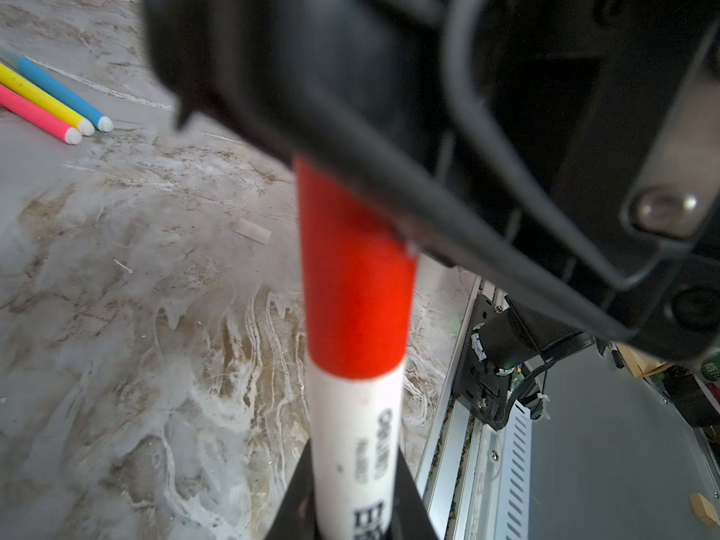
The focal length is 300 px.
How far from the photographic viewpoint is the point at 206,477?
20.1 centimetres

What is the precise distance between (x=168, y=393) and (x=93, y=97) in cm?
33.7

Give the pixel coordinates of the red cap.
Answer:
(357,280)

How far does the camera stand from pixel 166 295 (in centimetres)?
25.8

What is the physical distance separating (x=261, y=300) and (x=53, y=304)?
149 millimetres

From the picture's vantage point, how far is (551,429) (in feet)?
1.326

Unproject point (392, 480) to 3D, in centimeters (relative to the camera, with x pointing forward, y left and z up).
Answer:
(6.3, -0.7, -4.2)

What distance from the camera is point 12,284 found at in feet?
0.692

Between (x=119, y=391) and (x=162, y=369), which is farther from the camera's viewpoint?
(x=162, y=369)

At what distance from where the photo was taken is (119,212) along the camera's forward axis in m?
0.282

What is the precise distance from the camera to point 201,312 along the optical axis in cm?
26.5

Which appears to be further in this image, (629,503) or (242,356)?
(629,503)

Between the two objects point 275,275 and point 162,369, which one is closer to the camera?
point 162,369

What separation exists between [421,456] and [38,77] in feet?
1.700

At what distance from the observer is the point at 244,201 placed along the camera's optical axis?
36.7 centimetres

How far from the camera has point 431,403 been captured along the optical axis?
33.2 cm

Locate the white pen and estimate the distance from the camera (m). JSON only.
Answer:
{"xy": [355, 444], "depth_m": 0.054}

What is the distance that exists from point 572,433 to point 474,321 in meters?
0.195

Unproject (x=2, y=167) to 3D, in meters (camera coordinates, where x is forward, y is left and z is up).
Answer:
(0.254, 0.299, 0.080)
